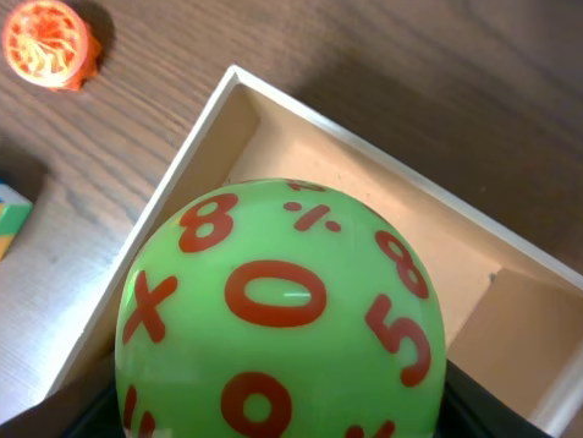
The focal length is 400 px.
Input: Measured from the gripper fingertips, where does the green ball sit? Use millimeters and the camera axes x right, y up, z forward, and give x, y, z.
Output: (0, 17, -36)
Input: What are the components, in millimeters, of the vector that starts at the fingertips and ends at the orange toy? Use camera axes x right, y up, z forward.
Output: (-140, 140, 147)
